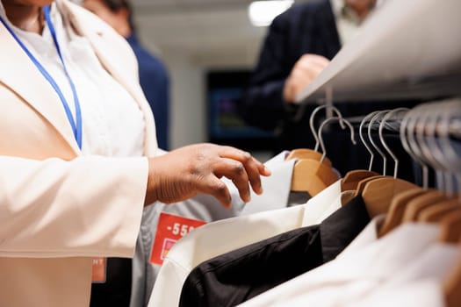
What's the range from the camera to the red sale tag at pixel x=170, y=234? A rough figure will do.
approx. 1168 mm
